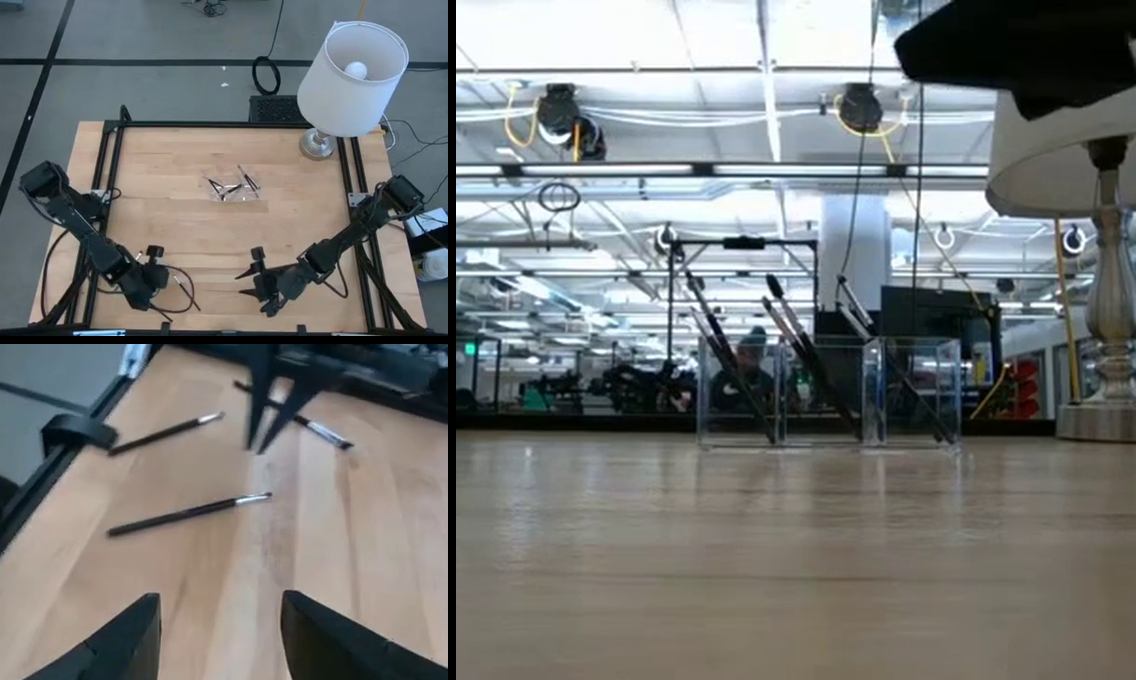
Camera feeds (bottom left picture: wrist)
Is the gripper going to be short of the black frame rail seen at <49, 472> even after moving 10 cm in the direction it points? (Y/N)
Y
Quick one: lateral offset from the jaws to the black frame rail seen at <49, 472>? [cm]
11.5 cm left
